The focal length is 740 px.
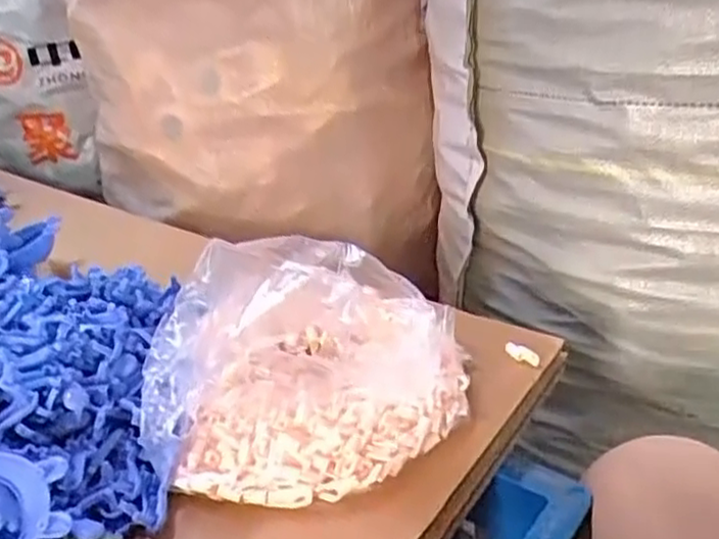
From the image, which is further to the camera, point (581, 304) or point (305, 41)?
point (305, 41)

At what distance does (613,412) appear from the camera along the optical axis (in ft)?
2.180

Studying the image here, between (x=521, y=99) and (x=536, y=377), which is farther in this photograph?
(x=521, y=99)

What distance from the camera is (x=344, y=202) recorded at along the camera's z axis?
2.889ft

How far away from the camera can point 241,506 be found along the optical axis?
15.99 inches

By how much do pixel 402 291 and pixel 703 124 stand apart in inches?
9.44

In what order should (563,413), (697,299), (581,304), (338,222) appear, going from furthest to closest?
(338,222) > (563,413) > (581,304) > (697,299)

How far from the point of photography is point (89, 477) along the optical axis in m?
0.412

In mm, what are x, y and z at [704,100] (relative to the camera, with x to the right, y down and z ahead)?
(237, -116, 507)

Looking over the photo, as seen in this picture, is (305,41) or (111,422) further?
(305,41)

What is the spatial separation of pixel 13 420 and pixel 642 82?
464mm

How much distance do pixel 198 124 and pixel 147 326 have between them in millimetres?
343

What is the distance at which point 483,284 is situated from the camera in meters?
0.721

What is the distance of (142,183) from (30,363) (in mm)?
470

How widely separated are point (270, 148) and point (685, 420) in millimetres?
491

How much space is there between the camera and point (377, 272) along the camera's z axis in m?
0.518

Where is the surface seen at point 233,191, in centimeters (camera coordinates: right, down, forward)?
(-14.1, -8.7, 82.3)

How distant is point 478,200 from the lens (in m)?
0.694

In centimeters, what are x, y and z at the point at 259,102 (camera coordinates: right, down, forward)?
(-10.5, -17.6, 77.8)

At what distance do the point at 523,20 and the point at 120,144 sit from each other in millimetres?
496

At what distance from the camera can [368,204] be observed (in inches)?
34.93

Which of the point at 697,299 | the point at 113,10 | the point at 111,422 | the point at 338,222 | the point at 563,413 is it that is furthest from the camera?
the point at 338,222

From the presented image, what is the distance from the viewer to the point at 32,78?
1000 millimetres
